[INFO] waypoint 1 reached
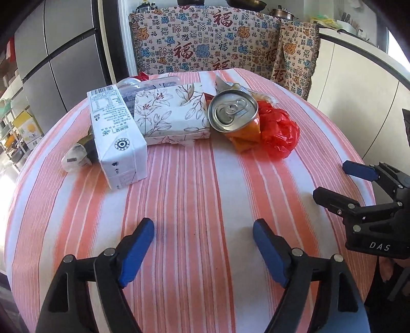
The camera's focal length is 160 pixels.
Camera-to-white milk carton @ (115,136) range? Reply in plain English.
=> Judging by eye, the white milk carton @ (115,136) is 0.109 m from the camera.
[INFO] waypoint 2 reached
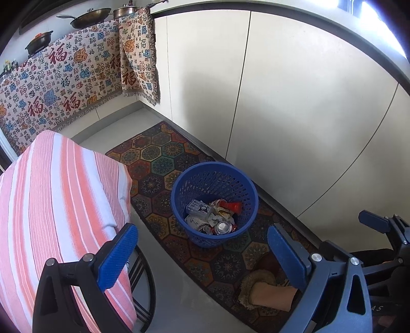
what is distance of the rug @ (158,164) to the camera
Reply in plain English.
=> The rug @ (158,164) has a depth from the camera of 0.828 m.
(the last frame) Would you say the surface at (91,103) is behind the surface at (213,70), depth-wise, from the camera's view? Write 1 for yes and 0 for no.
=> 1
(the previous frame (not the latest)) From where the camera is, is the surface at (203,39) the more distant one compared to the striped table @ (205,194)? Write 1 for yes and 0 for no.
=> 1
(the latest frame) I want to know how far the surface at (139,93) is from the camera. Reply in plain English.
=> The camera is separated from the surface at (139,93) by 0.939 m.
